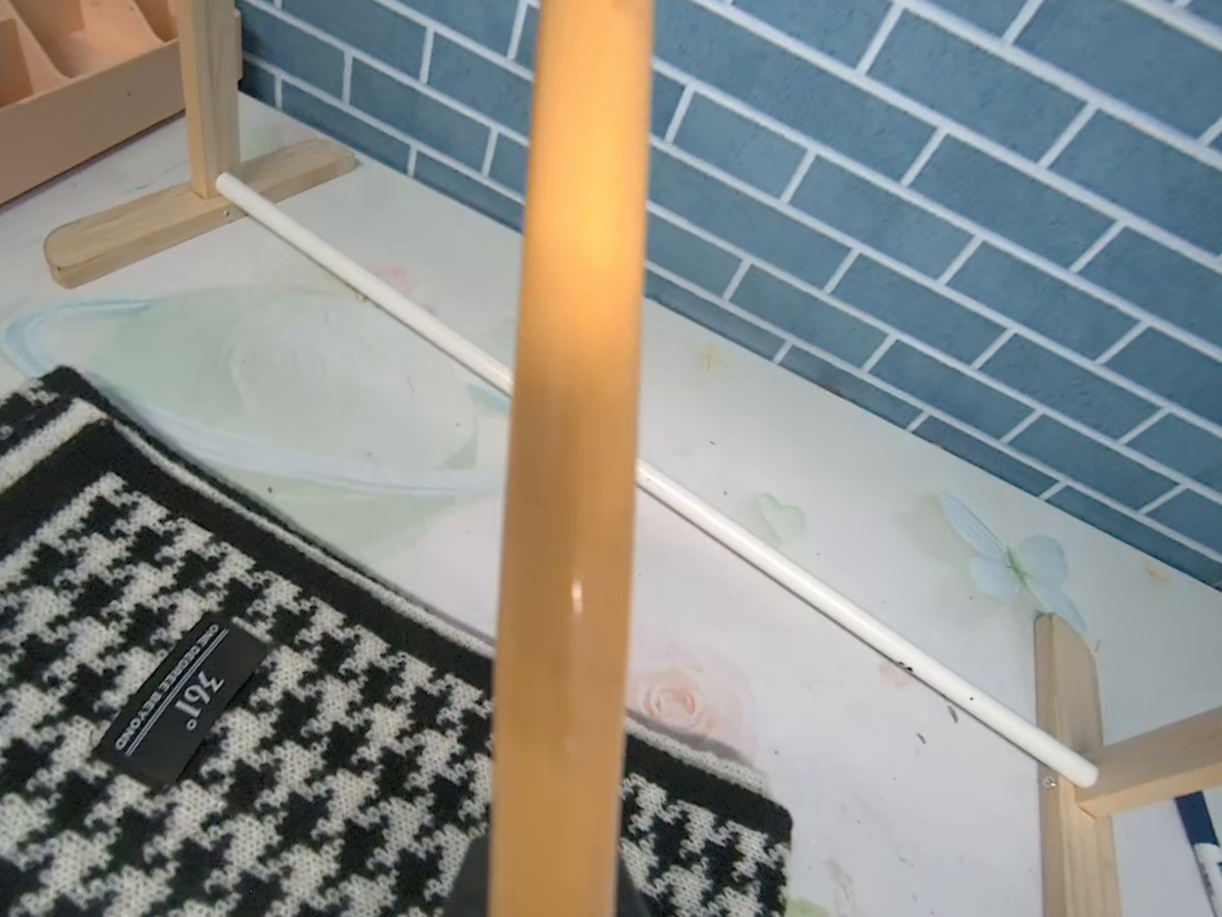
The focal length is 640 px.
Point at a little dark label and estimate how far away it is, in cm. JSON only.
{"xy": [157, 735], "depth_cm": 21.8}
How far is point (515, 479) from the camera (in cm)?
5.7
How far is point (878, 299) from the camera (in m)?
0.485
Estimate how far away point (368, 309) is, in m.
0.413
